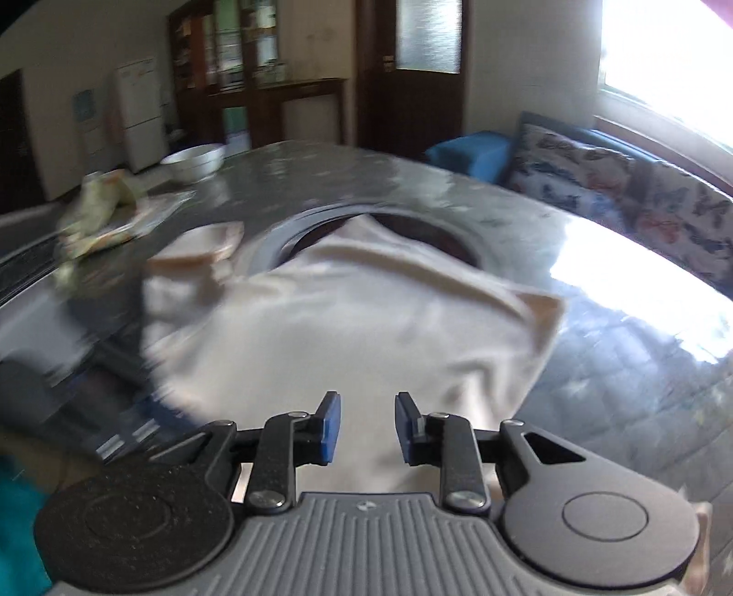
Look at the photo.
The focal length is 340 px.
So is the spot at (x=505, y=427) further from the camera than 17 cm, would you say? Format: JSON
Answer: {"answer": false}
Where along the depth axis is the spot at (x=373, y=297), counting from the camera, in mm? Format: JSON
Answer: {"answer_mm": 335}
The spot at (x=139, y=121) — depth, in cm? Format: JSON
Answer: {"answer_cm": 282.9}
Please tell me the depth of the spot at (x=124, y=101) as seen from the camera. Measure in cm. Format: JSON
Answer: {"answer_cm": 252.4}
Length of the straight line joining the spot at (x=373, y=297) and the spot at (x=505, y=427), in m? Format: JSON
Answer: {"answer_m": 0.254}
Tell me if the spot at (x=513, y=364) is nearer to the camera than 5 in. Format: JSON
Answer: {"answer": false}
